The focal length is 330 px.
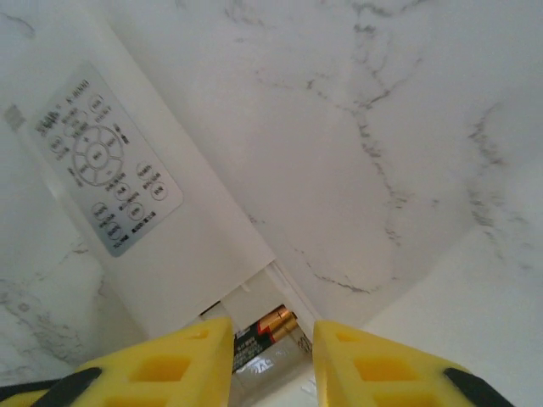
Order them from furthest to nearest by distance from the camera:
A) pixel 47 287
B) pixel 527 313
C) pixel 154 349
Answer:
pixel 47 287 → pixel 527 313 → pixel 154 349

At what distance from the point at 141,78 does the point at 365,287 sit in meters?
0.107

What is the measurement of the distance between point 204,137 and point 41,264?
9.2 centimetres

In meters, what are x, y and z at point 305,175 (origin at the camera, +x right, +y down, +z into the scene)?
(0.012, -0.011, 0.117)

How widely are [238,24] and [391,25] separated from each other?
5.3 cm

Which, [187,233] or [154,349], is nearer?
[154,349]

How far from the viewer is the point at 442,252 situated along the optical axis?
0.108 meters

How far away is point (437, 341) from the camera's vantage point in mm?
109

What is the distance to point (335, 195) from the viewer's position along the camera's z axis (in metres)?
0.115

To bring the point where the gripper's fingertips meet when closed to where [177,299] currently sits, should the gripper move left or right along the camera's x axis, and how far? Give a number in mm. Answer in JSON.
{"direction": "left", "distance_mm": 32}

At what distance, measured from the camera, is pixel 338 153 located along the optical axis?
0.114m

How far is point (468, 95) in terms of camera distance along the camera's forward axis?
10.4 cm

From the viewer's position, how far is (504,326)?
0.105 metres

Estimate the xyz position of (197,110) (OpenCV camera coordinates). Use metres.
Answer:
(-0.028, -0.036, 0.125)

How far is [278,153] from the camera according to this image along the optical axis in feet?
0.389

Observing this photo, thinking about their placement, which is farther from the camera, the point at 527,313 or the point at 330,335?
the point at 527,313

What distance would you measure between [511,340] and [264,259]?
82 mm

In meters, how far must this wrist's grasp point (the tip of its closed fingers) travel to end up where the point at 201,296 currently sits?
0.029

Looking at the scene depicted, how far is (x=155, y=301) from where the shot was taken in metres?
0.112

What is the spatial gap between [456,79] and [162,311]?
0.401ft

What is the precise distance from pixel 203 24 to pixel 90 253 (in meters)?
0.102

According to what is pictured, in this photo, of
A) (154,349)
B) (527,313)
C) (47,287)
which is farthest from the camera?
(47,287)

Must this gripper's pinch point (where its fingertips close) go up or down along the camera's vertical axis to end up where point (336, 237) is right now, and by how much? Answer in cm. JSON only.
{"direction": "up", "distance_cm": 2.5}

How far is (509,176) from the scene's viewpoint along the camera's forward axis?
0.337 ft

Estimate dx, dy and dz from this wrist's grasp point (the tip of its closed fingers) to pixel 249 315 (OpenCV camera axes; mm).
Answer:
(-7, -1, 14)

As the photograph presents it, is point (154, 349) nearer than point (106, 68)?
Yes

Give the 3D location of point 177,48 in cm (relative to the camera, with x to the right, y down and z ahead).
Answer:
(-3.5, -6.0, 12.6)
